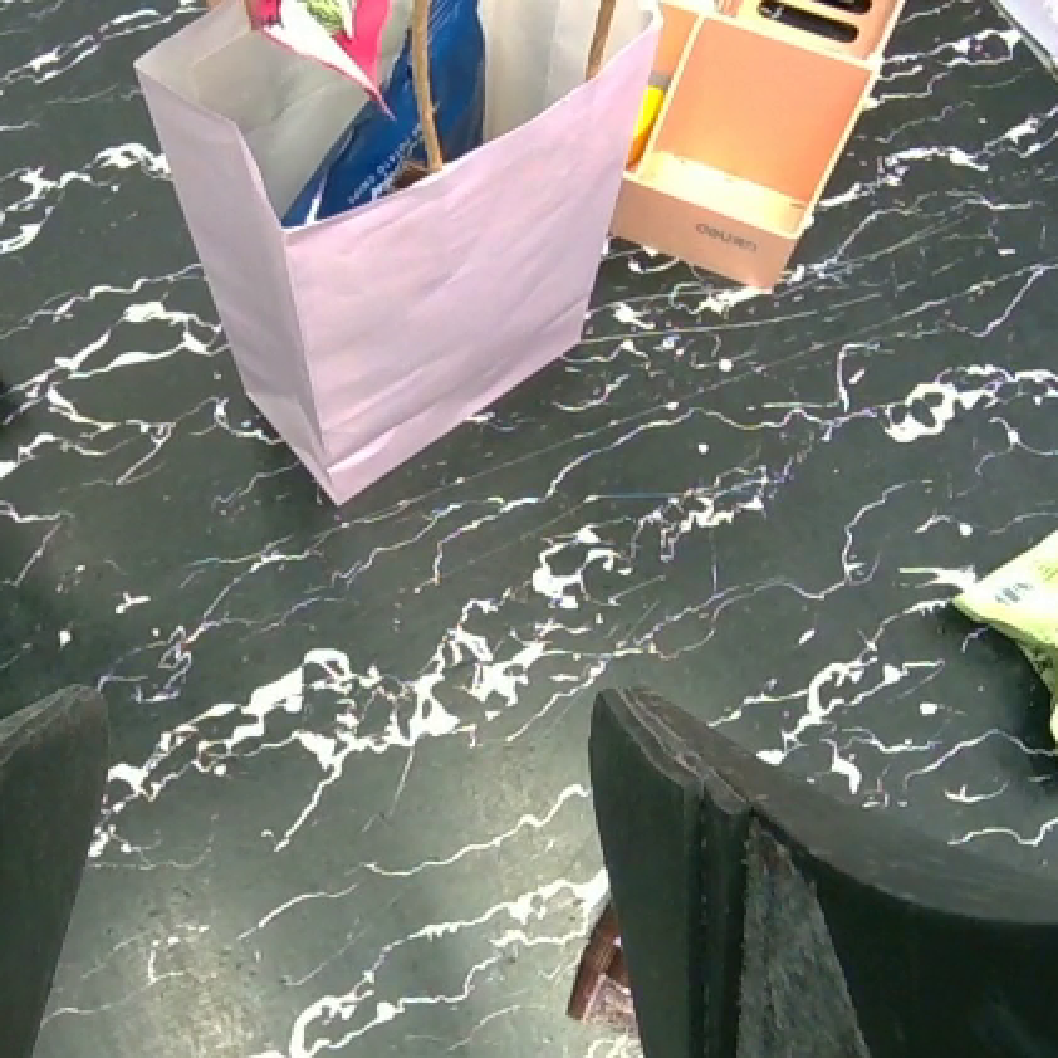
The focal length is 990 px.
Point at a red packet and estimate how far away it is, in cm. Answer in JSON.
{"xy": [327, 18], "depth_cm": 26.8}
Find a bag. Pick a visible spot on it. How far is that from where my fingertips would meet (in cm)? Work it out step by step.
Where the fingertips would meet: at (350, 704), depth: about 14.9 cm
Bag: at (388, 317), depth: about 34.6 cm
Ahead = object depth - fingertip depth = 34.6 - 14.9 = 19.7 cm
Right of the fingertips: about 0.3 cm
Down from the fingertips: about -11.3 cm
Total distance = sqrt(ahead^2 + right^2 + down^2) = sqrt(19.7^2 + 0.3^2 + (-11.3)^2) = 22.7 cm
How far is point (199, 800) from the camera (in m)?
0.432
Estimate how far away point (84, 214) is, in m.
0.539
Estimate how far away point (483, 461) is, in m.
0.480
